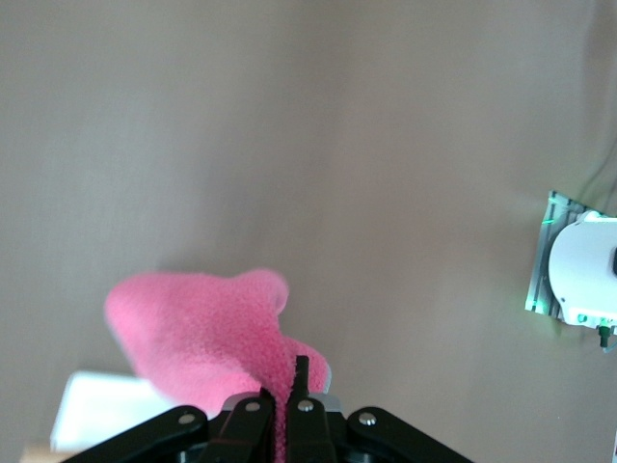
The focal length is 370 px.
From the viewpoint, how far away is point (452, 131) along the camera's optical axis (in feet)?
1.634

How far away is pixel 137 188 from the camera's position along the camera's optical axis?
1.148 feet

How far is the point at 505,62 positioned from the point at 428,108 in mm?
160

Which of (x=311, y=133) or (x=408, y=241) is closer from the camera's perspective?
(x=311, y=133)

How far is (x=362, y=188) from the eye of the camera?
44.7 cm

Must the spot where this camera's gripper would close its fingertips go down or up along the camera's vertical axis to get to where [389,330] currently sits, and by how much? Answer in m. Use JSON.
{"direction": "down", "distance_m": 0.055}

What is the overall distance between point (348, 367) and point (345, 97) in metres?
0.318

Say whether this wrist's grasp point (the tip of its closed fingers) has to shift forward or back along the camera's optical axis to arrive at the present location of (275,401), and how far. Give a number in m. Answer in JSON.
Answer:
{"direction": "back", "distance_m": 0.039}

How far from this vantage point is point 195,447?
10.6cm

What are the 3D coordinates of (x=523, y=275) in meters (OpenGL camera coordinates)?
(0.318, -0.059, -0.555)

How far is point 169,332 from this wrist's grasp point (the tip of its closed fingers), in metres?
0.073

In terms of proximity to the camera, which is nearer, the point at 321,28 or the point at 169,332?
the point at 169,332

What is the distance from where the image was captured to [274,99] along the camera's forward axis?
40.2 cm

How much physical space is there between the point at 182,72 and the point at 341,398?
39.4 centimetres

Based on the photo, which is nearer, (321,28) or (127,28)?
(127,28)

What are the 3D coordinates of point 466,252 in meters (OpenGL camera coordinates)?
(0.212, -0.023, -0.511)

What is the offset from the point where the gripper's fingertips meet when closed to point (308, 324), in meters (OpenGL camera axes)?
(0.006, -0.038, -0.256)

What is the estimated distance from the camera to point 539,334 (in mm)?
566

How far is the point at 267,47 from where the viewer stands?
0.398 m

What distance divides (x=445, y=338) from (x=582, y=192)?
1.150 ft

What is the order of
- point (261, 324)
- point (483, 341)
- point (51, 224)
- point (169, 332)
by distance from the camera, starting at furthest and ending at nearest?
point (483, 341), point (51, 224), point (169, 332), point (261, 324)

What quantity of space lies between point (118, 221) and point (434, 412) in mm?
445

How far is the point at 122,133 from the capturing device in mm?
345

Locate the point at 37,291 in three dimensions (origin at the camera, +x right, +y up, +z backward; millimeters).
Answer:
(-235, -48, -317)

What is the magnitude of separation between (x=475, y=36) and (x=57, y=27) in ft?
1.620

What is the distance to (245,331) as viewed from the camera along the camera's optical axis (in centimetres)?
16.2

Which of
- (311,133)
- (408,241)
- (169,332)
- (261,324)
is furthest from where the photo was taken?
(408,241)
